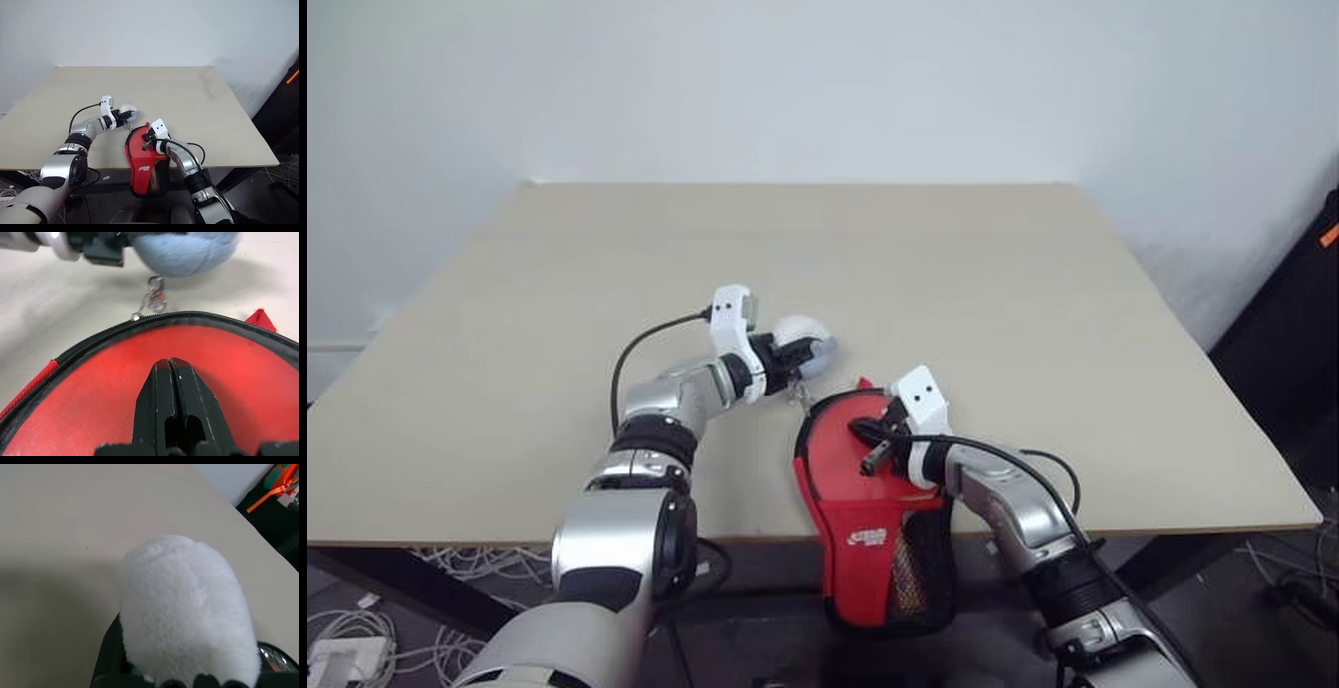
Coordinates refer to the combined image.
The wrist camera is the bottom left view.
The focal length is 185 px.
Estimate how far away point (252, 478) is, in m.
0.922
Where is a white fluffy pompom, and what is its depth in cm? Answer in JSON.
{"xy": [187, 608], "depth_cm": 6.7}
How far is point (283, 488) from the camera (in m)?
0.879
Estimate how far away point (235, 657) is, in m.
0.061
